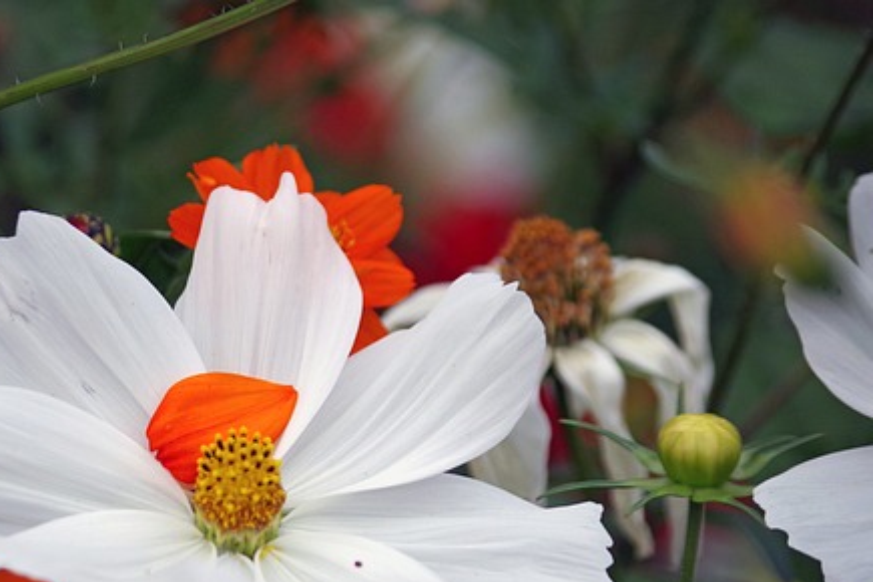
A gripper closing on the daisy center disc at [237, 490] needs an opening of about 0.010 m.
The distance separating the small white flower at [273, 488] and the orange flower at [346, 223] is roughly 0.041 m.
